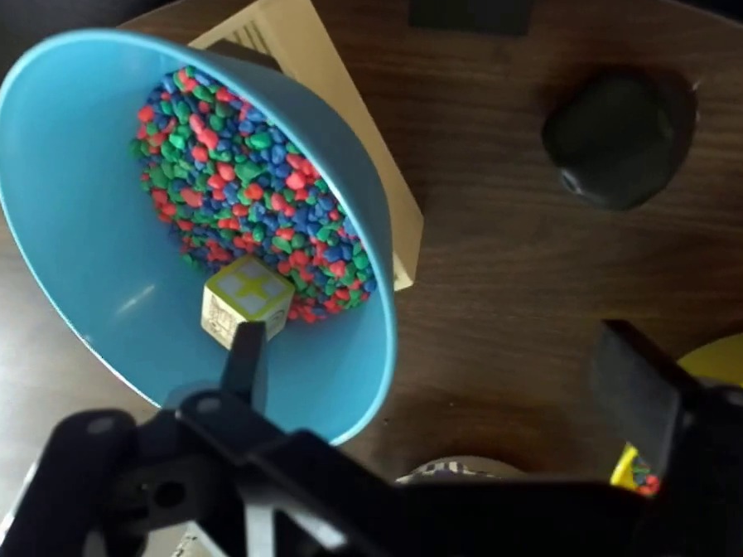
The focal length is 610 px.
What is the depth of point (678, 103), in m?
0.227
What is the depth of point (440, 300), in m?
0.344
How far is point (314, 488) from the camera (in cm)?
8.5
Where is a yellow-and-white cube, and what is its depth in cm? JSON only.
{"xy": [253, 288], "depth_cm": 26.4}
